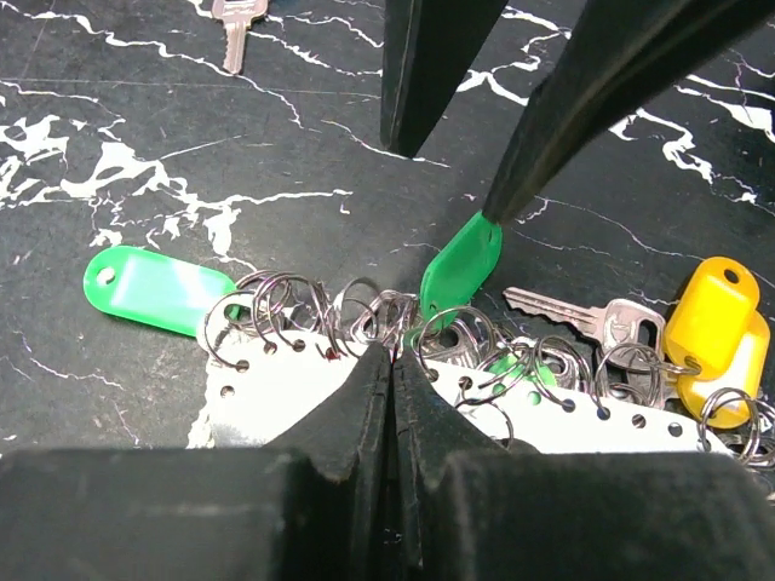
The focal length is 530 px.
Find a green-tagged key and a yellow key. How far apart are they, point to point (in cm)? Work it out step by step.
Green-tagged key: pixel (147, 287), depth ≈ 16.3 cm
Yellow key: pixel (706, 326), depth ≈ 16.4 cm
Gap across the image ≈ 17.6 cm
Depth gap = 16.4 − 16.3 = 0.1 cm
Total distance = √(gap across the image² + depth gap²) = √(17.6² + 0.1²) = 17.6 cm
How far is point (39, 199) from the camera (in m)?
0.183
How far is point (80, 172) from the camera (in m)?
0.189
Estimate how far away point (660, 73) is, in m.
0.087
